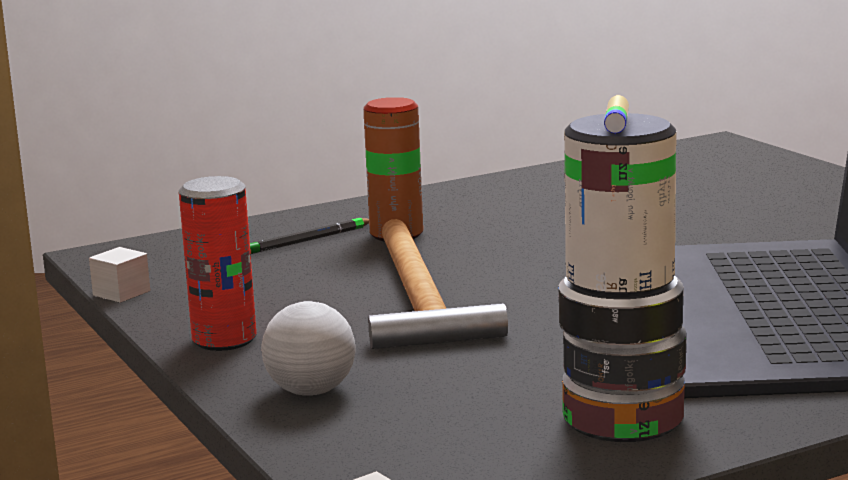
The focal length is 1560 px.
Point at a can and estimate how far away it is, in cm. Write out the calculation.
Location: (393, 164)
Edges: (390, 97), (396, 218)
Apparent span = sqrt((396 - 390)^2 + (218 - 97)^2) = 121 px
Actual span ≈ 11.6 cm
Distance = focal length * actual span / apparent span = 1560 * 11.6 / 121 = 149.6 cm
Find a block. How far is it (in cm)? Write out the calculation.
Location: (119, 274)
Edges: (91, 278), (148, 271)
Apparent span = sqrt((148 - 91)^2 + (278 - 271)^2) = 57 px
Actual span ≈ 5.1 cm
Distance = focal length * actual span / apparent span = 1560 * 5.1 / 57 = 139.6 cm
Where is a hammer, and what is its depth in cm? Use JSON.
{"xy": [428, 304], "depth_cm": 127.6}
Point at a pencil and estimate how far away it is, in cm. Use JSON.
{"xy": [307, 235], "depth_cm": 153.1}
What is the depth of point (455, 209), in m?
1.621
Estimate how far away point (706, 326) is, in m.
1.240
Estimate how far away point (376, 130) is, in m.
1.488
